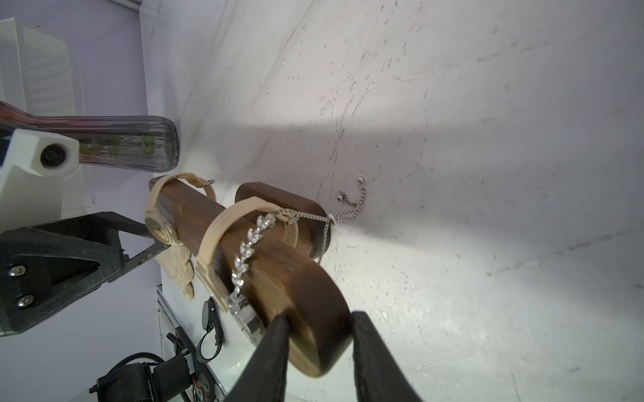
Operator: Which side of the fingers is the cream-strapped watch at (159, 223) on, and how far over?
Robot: Left: 14.7 cm
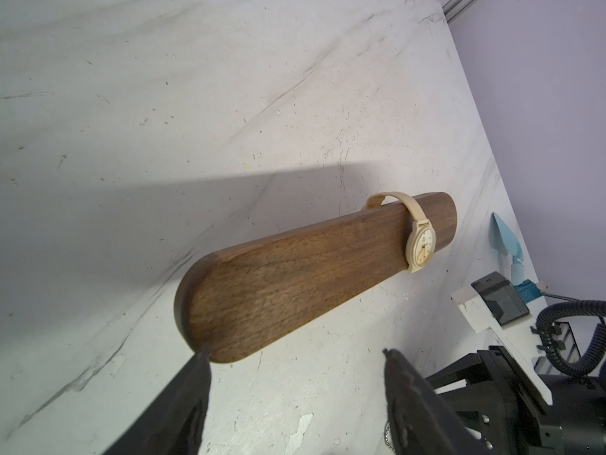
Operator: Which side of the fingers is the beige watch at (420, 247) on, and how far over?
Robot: Right: 9.2 cm
